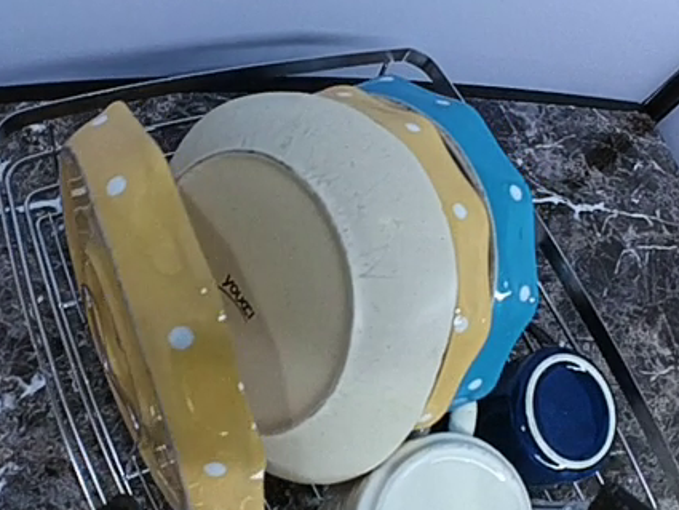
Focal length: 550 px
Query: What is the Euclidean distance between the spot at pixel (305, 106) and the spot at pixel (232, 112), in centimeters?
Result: 4.3
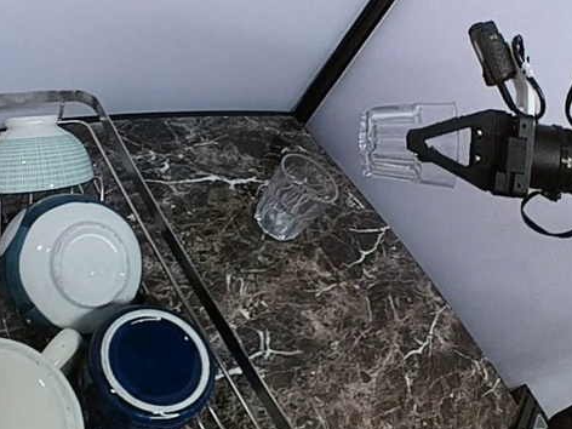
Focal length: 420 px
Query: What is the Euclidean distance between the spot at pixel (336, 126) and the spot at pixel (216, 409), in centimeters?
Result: 66.4
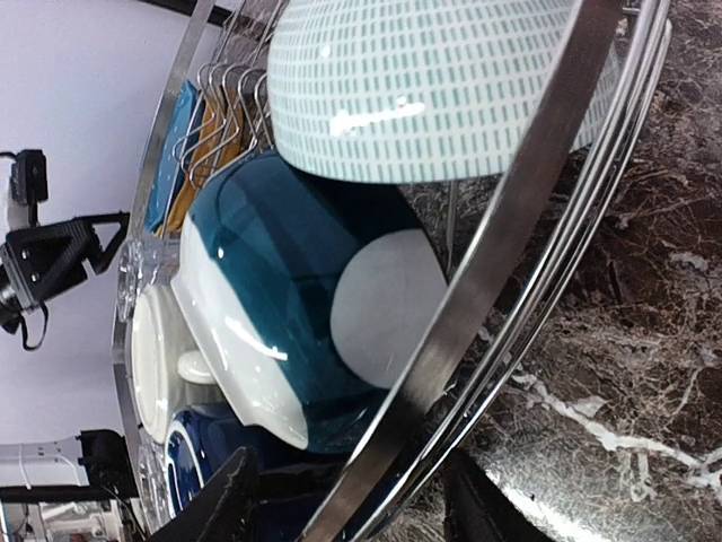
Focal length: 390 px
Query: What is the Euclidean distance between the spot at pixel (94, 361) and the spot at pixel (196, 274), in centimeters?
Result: 70.5
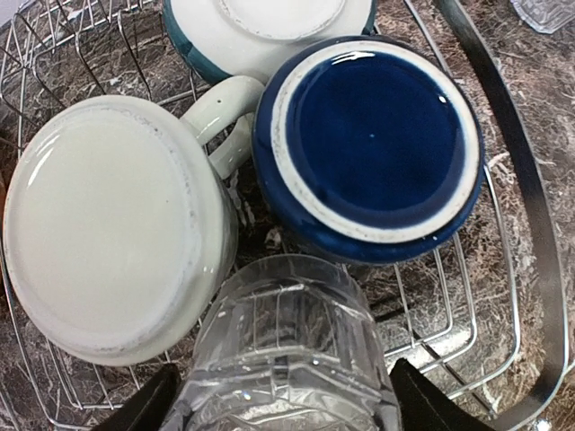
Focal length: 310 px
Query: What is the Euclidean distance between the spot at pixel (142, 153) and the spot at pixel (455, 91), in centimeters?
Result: 10.8
